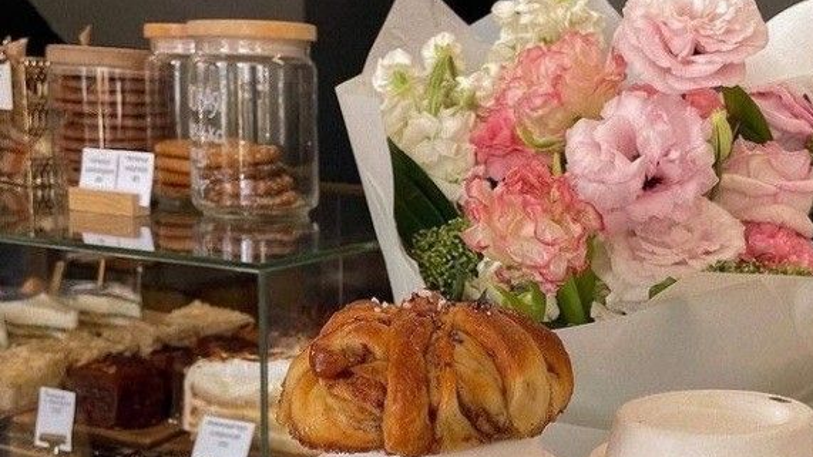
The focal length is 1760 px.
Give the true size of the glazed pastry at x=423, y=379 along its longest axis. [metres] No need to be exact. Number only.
0.10
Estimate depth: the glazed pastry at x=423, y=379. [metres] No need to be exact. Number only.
0.57
